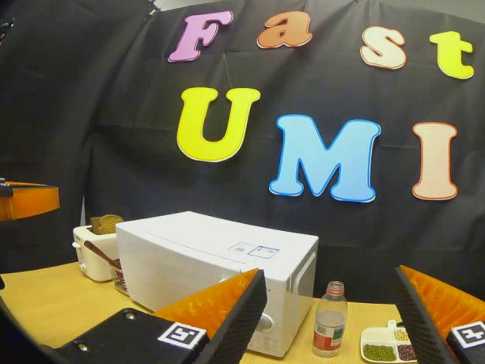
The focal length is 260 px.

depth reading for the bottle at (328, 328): 39.1 cm
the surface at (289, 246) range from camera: 52.7 cm
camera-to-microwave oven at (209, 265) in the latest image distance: 41.9 cm
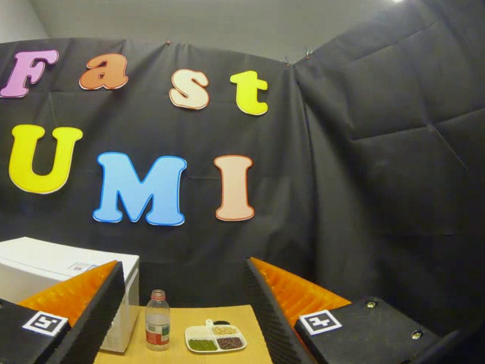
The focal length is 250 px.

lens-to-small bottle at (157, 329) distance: 44.5 cm
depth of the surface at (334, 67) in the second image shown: 87.8 cm
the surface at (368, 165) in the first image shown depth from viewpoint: 74.2 cm
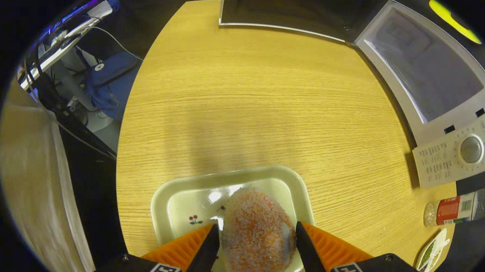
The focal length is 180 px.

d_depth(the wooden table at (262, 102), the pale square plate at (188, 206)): 6.0 cm
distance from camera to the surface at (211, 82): 22.0 cm
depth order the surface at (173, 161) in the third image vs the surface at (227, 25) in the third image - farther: The surface at (227, 25) in the third image
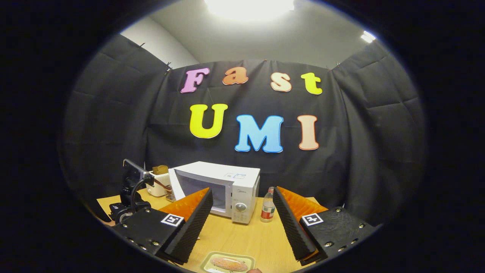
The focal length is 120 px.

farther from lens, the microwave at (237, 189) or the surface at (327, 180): The surface at (327, 180)
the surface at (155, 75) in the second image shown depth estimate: 93.5 cm
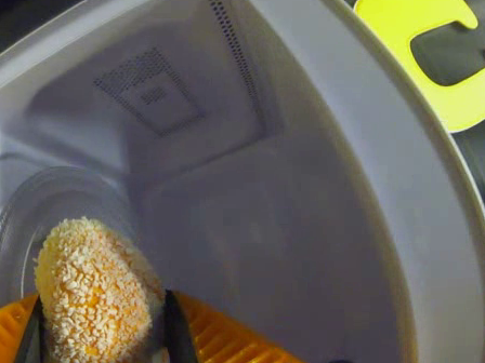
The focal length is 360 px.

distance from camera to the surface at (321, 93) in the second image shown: 95.2 cm
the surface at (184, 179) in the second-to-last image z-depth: 57.0 cm
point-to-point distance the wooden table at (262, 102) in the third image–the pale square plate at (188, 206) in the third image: 15.9 cm
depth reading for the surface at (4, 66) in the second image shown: 60.0 cm
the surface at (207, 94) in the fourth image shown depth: 98.0 cm
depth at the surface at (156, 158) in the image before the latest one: 92.8 cm
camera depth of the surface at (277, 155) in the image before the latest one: 86.7 cm
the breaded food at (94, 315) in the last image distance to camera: 10.5 cm
